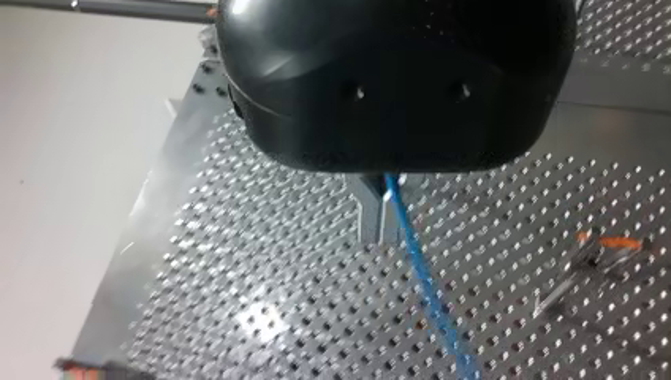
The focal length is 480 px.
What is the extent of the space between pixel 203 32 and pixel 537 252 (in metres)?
0.487

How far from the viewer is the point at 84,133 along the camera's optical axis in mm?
577

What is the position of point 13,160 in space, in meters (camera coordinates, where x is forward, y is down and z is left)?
(0.578, -0.053, 0.393)

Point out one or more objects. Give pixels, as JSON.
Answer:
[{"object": "cable", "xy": [428, 292]}]

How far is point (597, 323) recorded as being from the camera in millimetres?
399

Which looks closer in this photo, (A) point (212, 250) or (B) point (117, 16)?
(A) point (212, 250)

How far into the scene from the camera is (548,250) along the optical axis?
1.385 feet

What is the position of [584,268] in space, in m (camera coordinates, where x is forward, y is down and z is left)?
(0.420, 0.055, -0.212)

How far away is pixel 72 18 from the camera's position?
26.87 inches

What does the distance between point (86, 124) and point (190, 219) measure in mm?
212

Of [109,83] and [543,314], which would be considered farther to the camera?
[109,83]

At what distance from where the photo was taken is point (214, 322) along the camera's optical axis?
43.7cm

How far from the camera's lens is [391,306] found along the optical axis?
1.399ft

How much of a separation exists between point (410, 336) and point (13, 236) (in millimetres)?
441

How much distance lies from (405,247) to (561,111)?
219 millimetres

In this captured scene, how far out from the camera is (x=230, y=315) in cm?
43.8

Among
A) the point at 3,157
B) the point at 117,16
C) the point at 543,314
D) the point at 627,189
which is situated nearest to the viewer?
the point at 543,314

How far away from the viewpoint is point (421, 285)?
0.429m
